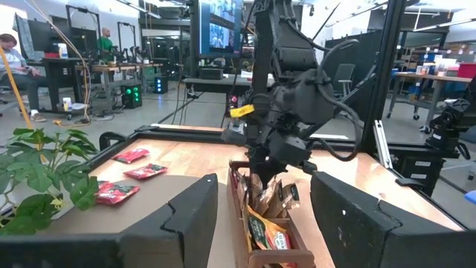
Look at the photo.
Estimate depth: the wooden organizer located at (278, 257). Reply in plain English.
Estimated at 24.3 centimetres.
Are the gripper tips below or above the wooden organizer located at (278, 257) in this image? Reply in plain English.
The gripper tips appear above the wooden organizer located at (278, 257) in the image.
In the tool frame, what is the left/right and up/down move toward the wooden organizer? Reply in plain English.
2.8 centimetres right and 14.2 centimetres down, roughly.
